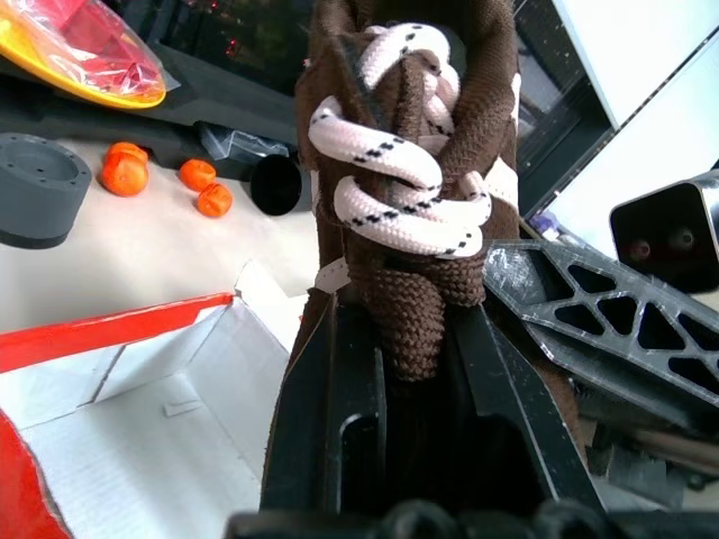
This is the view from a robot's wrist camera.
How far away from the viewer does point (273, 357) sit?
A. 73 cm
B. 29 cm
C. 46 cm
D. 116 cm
B. 29 cm
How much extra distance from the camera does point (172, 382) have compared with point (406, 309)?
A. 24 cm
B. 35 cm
A. 24 cm
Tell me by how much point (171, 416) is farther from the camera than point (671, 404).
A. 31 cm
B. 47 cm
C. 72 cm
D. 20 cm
D. 20 cm
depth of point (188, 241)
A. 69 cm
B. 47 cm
B. 47 cm
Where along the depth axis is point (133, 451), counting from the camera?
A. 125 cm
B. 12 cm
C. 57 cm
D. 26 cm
D. 26 cm
